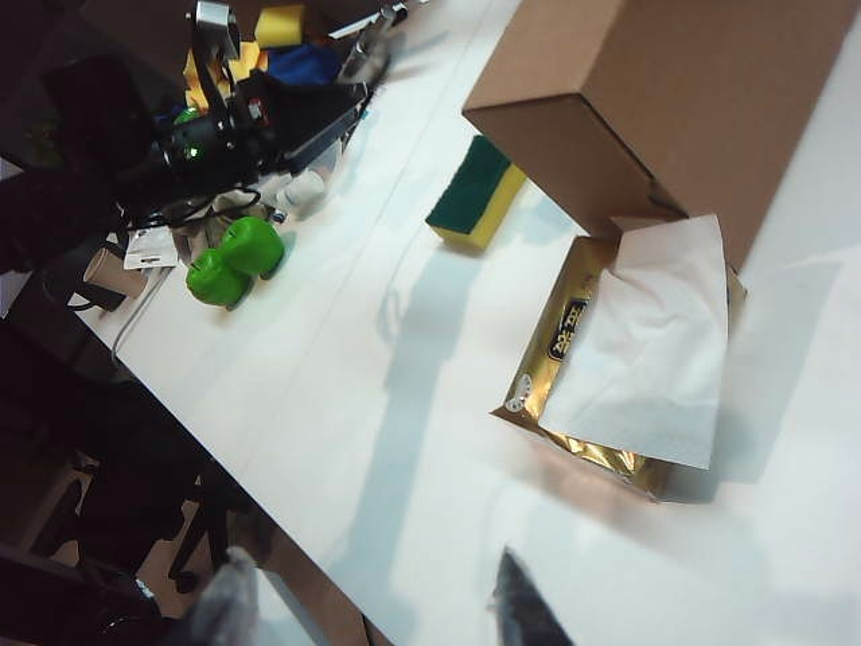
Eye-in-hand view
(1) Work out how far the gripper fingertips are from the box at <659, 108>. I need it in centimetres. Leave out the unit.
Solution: 27.5
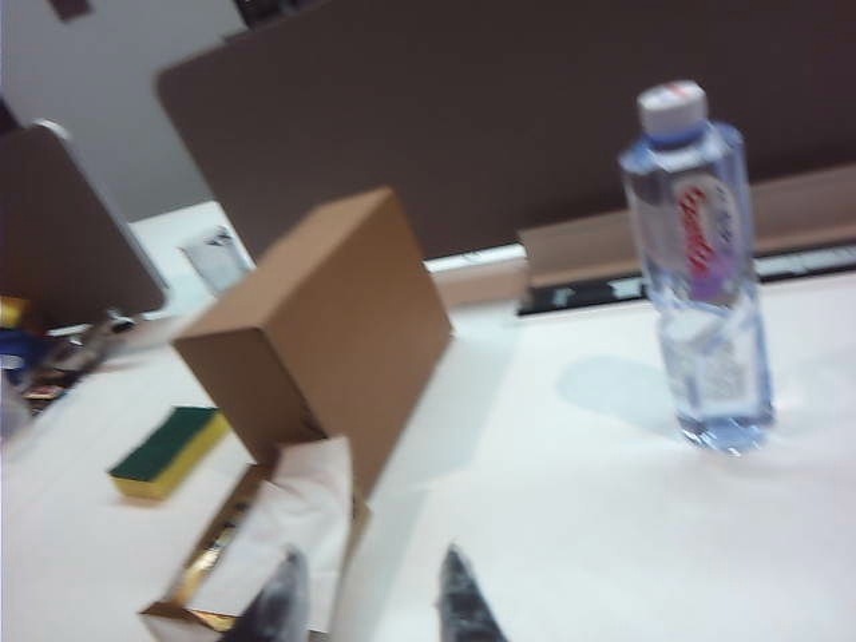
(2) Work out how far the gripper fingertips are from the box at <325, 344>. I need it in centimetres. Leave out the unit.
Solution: 37.7
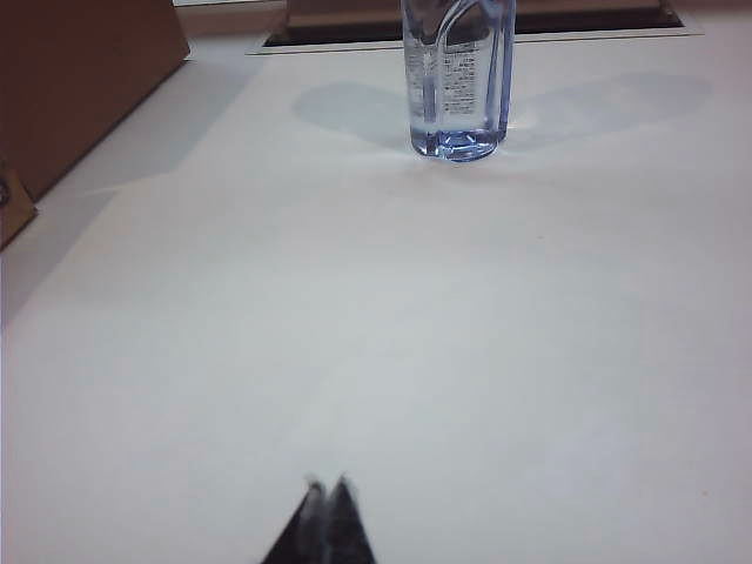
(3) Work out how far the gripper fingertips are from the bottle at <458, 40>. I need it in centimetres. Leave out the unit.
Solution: 25.5
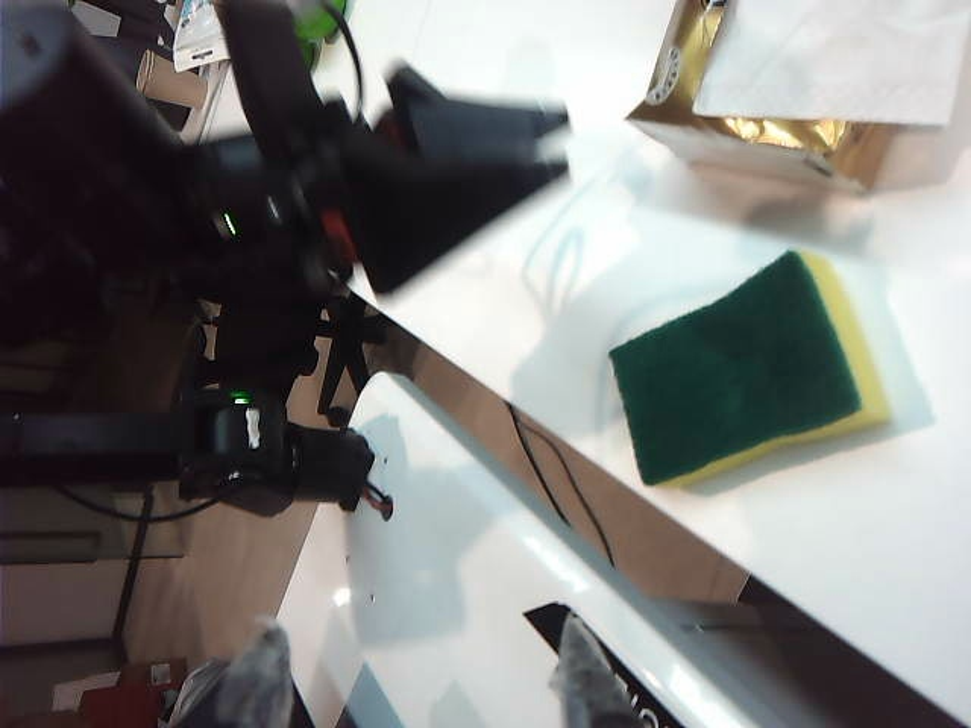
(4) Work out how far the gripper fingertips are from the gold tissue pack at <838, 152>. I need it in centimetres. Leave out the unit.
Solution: 23.5
